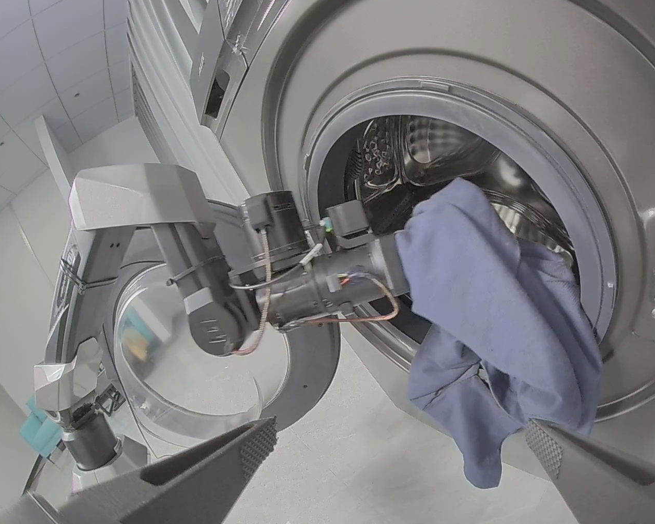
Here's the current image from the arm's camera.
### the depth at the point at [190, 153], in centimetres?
Maybe 194.5 cm.

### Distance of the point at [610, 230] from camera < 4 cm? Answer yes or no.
no

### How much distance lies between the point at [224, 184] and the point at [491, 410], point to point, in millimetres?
Around 1877 mm.

